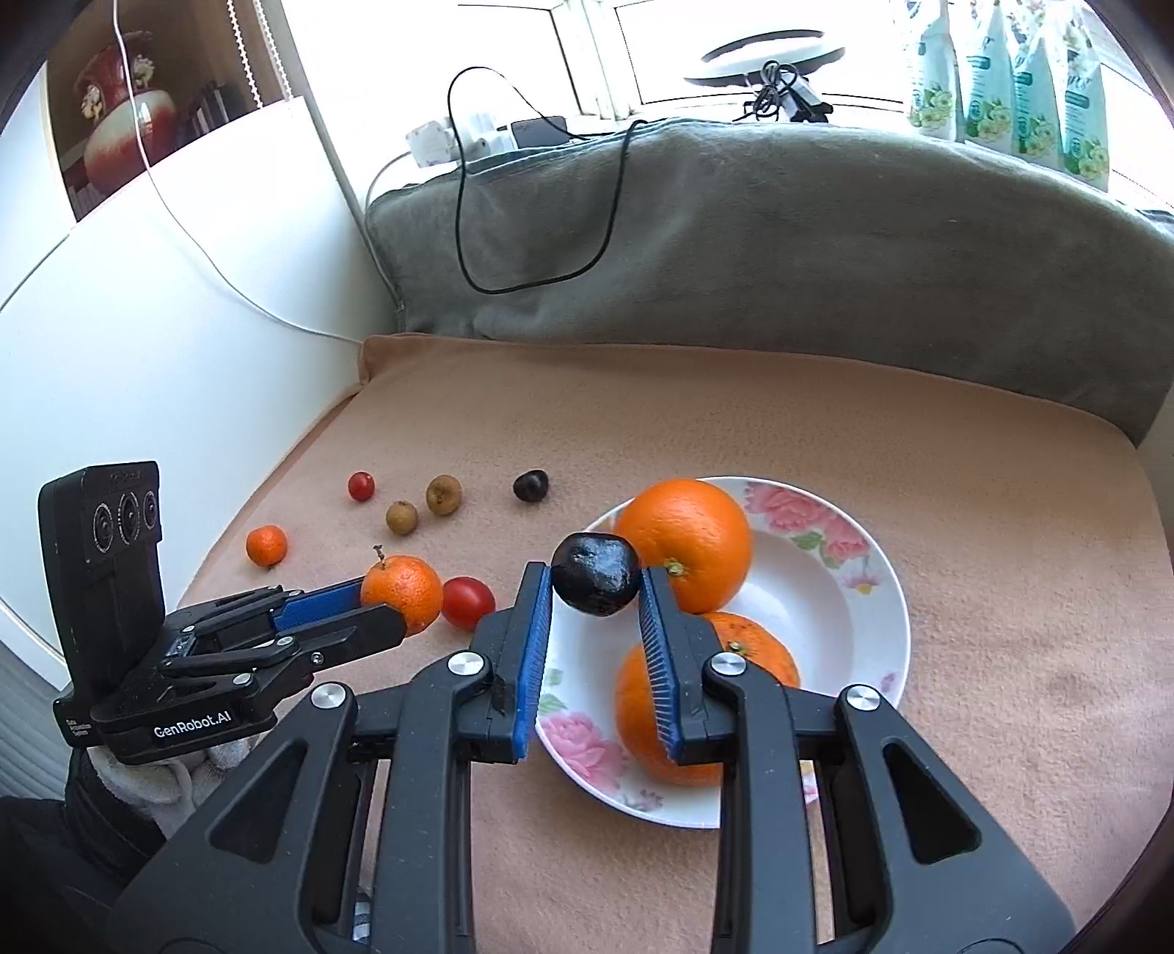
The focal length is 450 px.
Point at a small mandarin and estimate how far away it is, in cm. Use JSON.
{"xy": [266, 545], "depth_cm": 32.1}
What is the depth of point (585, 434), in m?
0.347
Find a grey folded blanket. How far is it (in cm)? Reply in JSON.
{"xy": [734, 243], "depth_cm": 27.1}
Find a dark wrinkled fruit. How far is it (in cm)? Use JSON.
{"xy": [595, 573], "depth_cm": 11.5}
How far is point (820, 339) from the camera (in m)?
0.301
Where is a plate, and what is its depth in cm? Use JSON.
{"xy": [844, 624], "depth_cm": 18.1}
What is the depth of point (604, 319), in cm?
36.4
